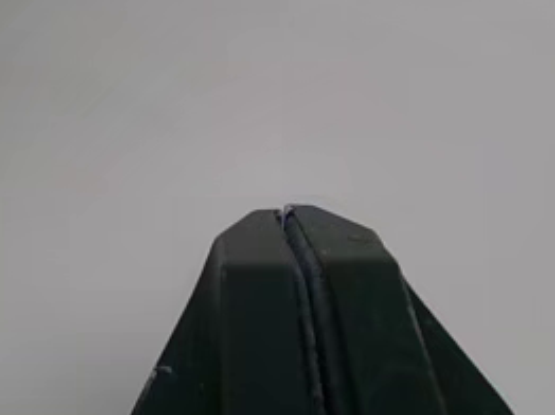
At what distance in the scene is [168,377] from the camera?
69 millimetres

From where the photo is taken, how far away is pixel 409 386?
2.58 inches

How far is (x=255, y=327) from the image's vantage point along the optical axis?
0.228 ft

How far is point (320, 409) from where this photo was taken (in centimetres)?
6.6

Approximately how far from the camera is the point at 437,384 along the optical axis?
0.218 feet

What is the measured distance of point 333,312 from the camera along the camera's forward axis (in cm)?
7.0

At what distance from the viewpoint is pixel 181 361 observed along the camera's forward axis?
0.232ft
